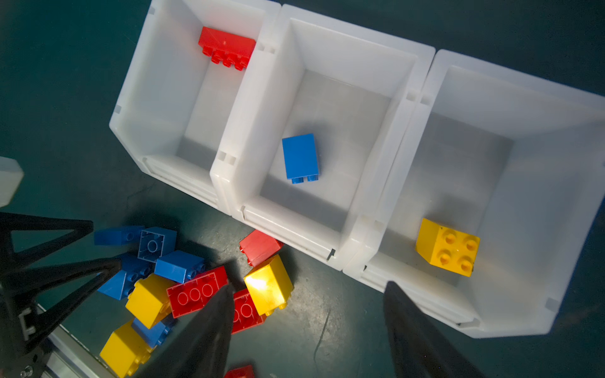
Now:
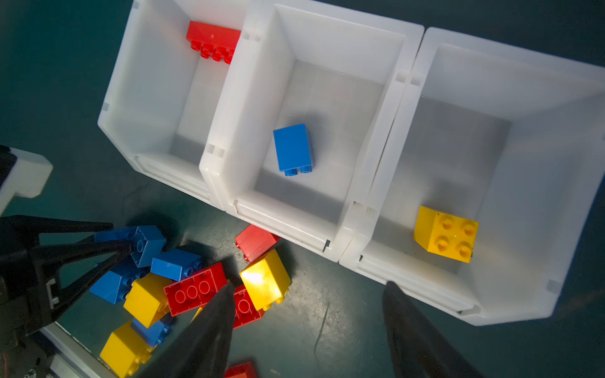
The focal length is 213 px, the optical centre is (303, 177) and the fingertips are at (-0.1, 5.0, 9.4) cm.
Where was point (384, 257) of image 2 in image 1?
[388, 267]
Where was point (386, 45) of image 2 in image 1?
[397, 63]
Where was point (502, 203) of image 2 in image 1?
[503, 220]
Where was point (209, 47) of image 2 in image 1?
[221, 53]
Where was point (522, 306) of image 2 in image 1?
[521, 322]
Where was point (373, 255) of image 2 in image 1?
[376, 265]
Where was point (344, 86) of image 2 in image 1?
[352, 97]
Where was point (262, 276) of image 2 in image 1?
[266, 281]
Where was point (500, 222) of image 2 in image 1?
[501, 238]
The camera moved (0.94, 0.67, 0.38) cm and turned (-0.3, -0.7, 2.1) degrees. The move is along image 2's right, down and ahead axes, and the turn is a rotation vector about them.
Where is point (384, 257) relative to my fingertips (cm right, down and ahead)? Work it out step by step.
Same point in image 1: (388, 267)
Lens distortion: small, but non-square pixels can throw off triangulation
Depth by eye ≈ 18.6 cm
Right of the camera ≈ 7.1 cm
Down from the camera ≈ 6.6 cm
Offset = (right, down, depth) − fingertips = (7.1, 6.6, 18.6) − (-0.1, 5.0, 9.4) = (7.2, 1.6, 9.2) cm
Between the fingers? no
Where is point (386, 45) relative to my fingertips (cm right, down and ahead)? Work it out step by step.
Same point in image 1: (397, 63)
Lens distortion: small
Corrected for the turn = (397, 63) rotated by (0.3, 0.7, -2.1) degrees = (396, 57)
Parallax in y = 57 − 45 = 12 px
Pixels from centre = 57 − 177 = -120 px
Depth = (focal length × move down − pixels from centre × move ahead) / parallax = (213 × 0.67 − (-120) × 0.38) / 12 = (142.71 − (-45.6)) / 12 = 188.31 / 12 = 15.7 cm
Right of the camera ≈ 6.2 cm
Down from the camera ≈ -9.0 cm
Offset = (right, down, depth) − fingertips = (6.2, -9.0, 15.7) − (-0.1, 5.0, 9.4) = (6.3, -14.0, 6.3) cm
Between the fingers? no
